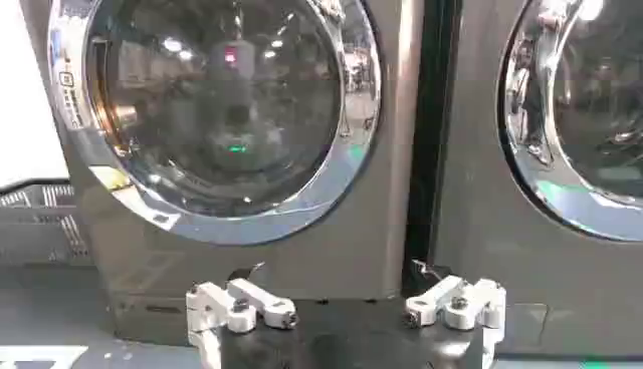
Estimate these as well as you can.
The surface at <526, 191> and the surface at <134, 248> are 79.6 cm apart.
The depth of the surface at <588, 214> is 60.4 cm.
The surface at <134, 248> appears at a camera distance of 70.5 cm.
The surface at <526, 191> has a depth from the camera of 61.1 cm.
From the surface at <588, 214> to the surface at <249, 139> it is 64.1 cm.
